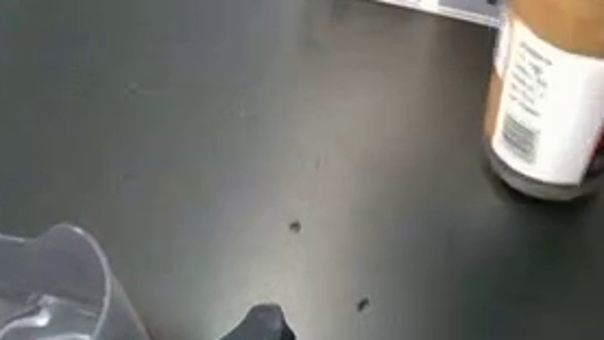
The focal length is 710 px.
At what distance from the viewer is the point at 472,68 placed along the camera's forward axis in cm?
32.8

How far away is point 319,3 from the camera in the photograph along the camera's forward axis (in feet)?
1.15

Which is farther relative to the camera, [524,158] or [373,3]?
[373,3]

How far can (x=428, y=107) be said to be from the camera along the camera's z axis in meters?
0.32

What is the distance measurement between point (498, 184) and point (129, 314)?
0.16 meters

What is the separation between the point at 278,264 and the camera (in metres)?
0.29

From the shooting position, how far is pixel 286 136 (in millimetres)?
319

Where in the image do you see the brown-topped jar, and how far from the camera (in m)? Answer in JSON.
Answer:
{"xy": [583, 35], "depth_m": 0.203}

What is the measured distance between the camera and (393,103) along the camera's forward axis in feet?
1.06

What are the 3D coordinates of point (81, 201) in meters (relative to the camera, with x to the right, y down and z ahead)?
(-0.092, 0.014, 0.313)

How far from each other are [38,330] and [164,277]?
0.166 ft

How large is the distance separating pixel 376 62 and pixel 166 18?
103 mm

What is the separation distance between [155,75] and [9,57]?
0.07 meters

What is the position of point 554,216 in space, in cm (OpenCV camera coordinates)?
(10.9, 2.0, 29.1)

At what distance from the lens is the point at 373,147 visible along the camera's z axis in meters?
0.31

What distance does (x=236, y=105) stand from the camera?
1.078ft
